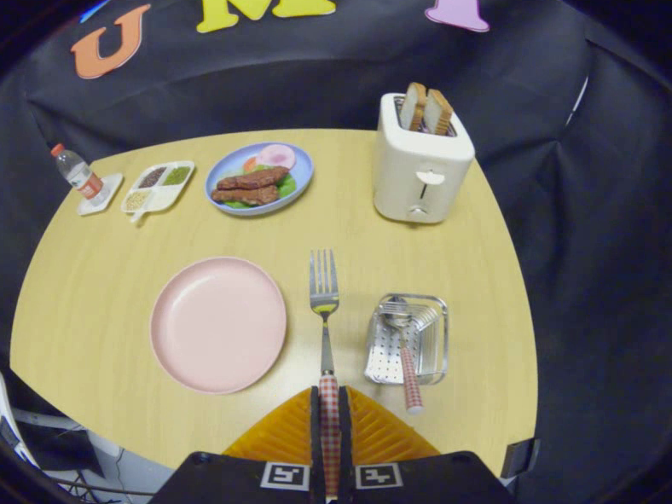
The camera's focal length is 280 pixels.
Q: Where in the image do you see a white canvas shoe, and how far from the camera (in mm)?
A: The camera can't see the white canvas shoe from here.
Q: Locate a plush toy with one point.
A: No plush toy in view, so I can't say.
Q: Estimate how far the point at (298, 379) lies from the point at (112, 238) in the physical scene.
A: roughly 491 millimeters
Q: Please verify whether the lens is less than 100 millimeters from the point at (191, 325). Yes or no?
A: No
